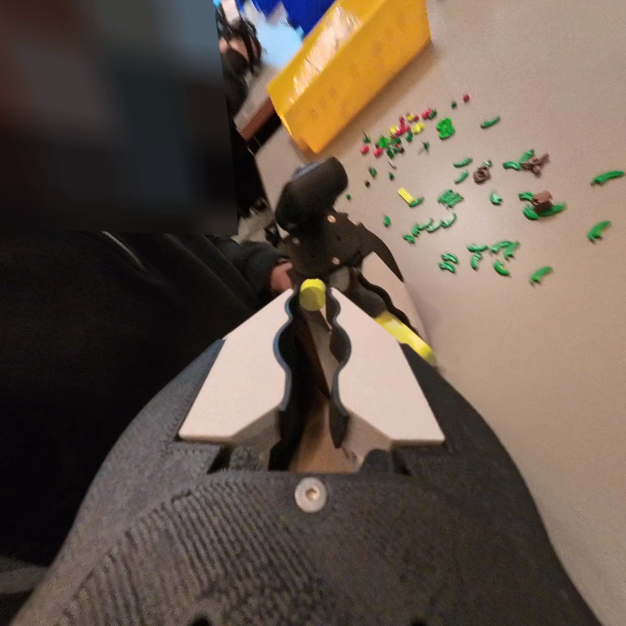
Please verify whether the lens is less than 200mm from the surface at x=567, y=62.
no
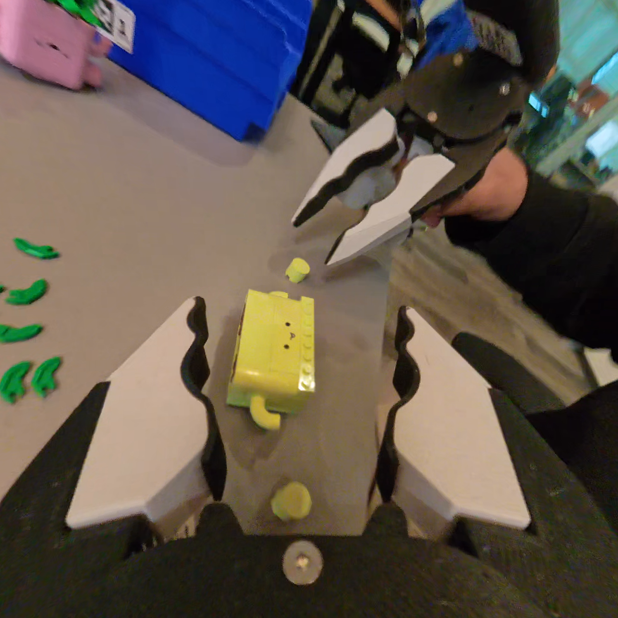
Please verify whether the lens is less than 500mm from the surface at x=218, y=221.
yes
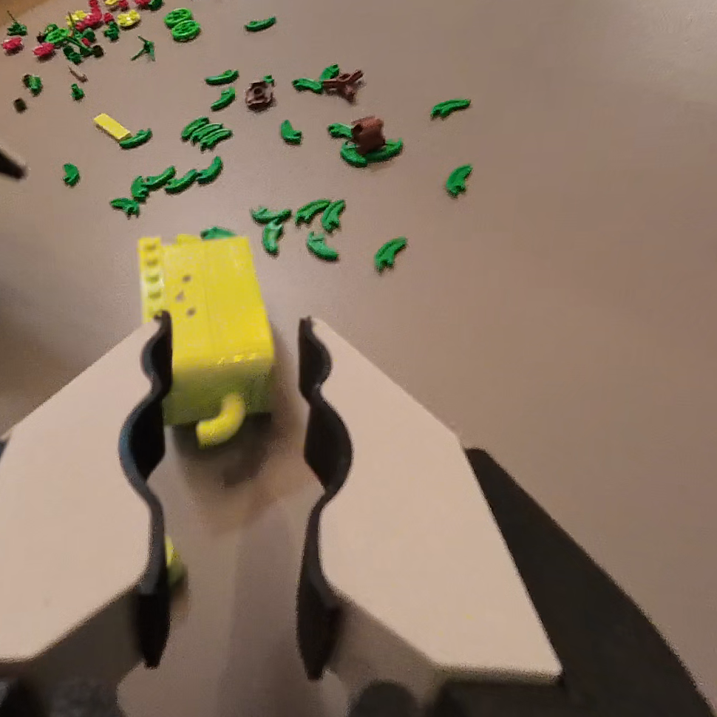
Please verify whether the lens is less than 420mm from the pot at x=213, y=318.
yes
